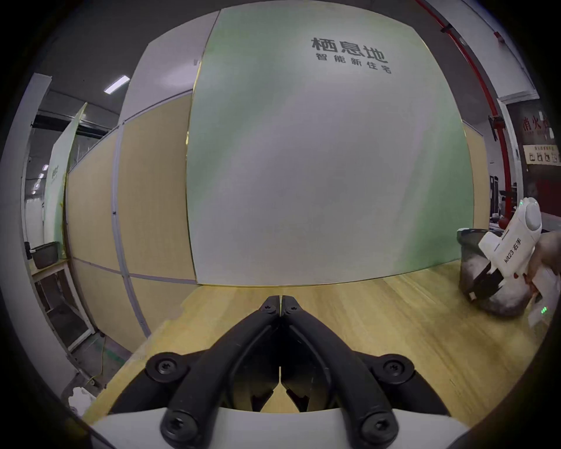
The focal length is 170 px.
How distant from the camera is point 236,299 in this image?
1.325 ft

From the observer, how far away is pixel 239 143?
41.7 cm

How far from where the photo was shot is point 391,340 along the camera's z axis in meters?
0.214

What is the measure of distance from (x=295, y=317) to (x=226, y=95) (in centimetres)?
58.2

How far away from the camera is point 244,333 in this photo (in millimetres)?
66

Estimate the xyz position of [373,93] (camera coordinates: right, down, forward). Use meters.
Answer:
(0.304, -0.433, 0.377)

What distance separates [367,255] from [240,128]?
51.9 cm

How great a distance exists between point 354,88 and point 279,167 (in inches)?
14.73

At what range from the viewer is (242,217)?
44.3 cm

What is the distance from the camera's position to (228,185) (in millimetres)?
432

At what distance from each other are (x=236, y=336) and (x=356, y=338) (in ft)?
0.951

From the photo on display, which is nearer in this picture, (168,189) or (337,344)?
(337,344)

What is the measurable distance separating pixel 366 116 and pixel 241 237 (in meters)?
0.524

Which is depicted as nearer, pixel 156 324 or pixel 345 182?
pixel 345 182

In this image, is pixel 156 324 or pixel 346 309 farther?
pixel 156 324

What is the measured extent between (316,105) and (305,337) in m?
0.526

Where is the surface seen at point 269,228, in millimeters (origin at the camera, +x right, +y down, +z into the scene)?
(-31, 9, 444)

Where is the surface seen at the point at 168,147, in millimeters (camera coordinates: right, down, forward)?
(-365, -254, 423)

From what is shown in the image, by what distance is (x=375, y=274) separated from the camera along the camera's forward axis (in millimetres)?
450

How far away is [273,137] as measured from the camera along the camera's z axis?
0.413 metres

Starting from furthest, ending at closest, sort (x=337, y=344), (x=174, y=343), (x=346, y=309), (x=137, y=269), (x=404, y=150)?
(x=137, y=269), (x=404, y=150), (x=346, y=309), (x=174, y=343), (x=337, y=344)

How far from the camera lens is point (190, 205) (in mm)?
442

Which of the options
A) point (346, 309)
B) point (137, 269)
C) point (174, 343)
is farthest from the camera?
point (137, 269)
